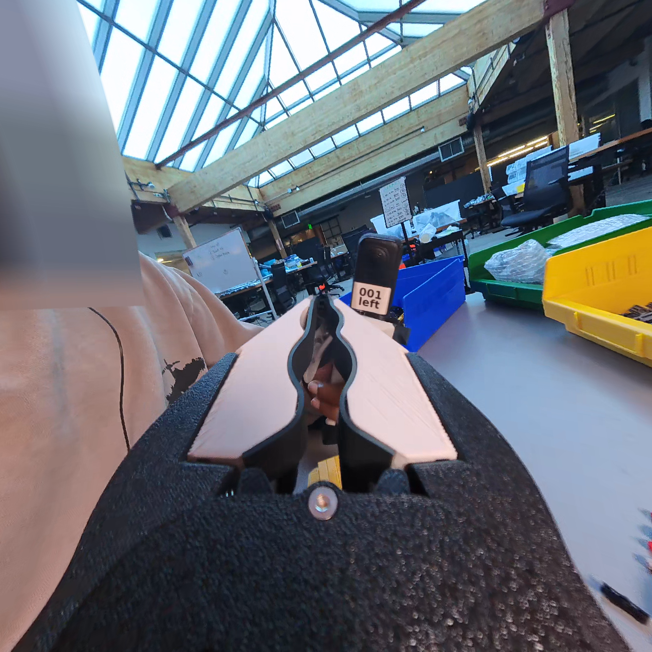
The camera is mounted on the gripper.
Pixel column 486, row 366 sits 359 millimeters from the camera.
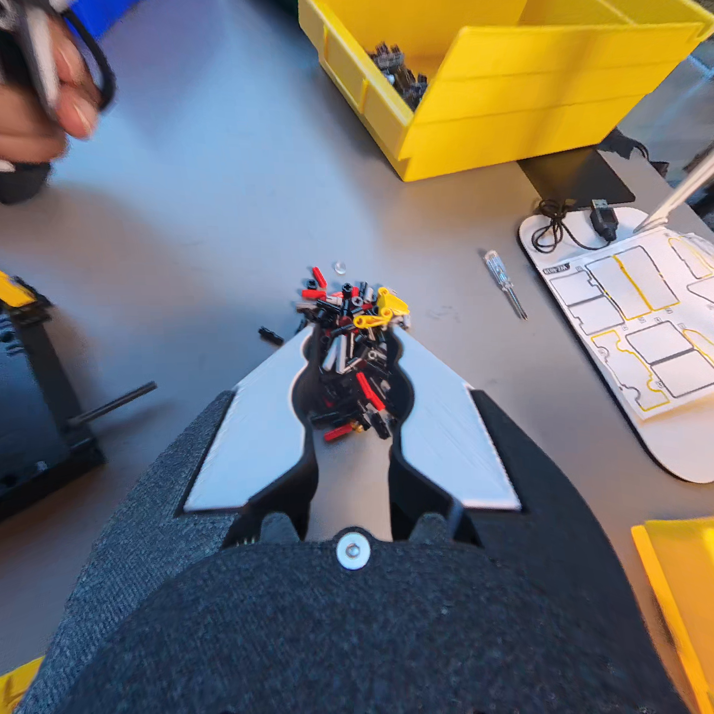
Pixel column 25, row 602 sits 123 millimeters from the camera.
